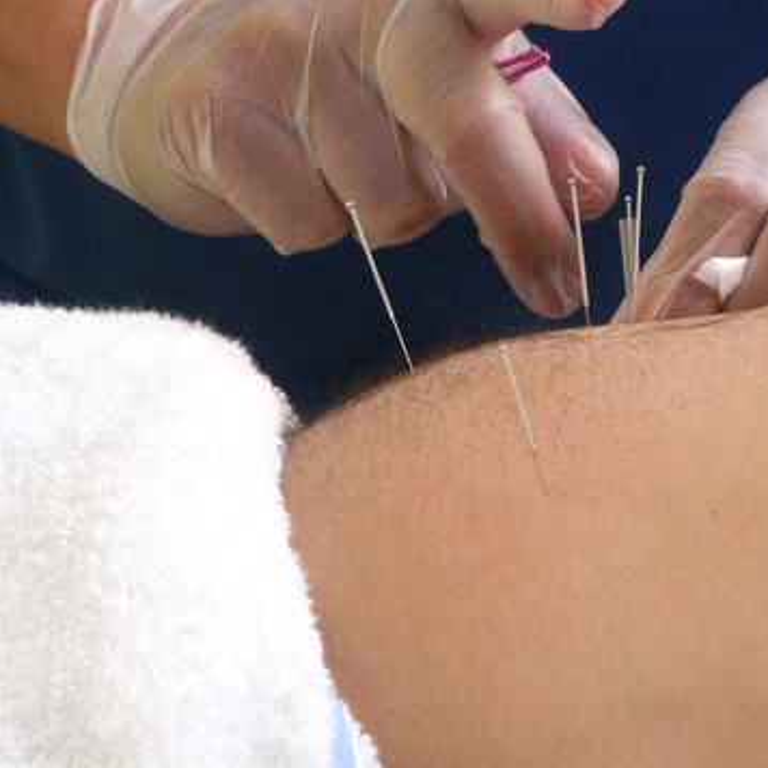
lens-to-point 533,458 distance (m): 0.279
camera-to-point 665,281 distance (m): 0.367
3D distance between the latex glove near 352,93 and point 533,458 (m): 0.135
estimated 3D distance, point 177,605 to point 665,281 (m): 0.156
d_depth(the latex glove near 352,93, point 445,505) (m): 0.107
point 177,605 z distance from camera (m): 0.242
